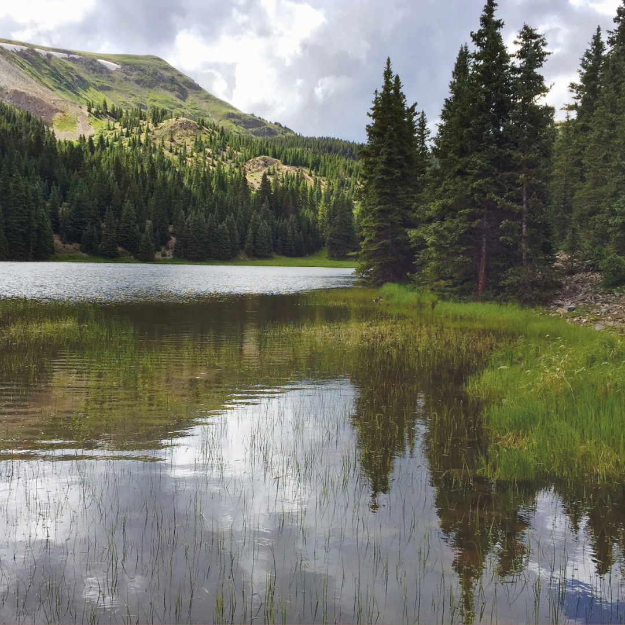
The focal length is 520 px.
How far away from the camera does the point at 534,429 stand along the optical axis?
9.25m

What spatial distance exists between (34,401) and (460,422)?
937cm

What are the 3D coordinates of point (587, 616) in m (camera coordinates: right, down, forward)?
(2.53, 2.79, 4.77)

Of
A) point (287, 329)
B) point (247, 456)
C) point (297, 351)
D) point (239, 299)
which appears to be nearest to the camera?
point (247, 456)

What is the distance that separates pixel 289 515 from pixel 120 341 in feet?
49.2

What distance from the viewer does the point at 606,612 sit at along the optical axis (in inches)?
189

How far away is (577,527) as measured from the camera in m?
6.37

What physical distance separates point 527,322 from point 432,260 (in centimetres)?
1426

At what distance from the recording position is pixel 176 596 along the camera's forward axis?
491 centimetres

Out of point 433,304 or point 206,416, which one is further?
point 433,304

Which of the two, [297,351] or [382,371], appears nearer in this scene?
[382,371]

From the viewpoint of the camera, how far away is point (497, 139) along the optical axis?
29062 mm

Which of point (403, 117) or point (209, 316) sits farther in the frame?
point (403, 117)

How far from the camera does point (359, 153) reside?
43562mm

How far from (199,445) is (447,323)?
57.6 ft

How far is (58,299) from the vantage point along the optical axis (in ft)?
114

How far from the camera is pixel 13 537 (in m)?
5.88

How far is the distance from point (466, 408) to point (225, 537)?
23.7 feet

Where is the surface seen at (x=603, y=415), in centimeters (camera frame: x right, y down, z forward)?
(503, 178, 896)

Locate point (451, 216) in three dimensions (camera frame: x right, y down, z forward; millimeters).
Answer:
(8673, -6005, 32344)

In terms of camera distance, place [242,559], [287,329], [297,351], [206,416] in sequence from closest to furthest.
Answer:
1. [242,559]
2. [206,416]
3. [297,351]
4. [287,329]

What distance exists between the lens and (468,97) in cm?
2936

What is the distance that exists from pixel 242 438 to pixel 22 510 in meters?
3.90
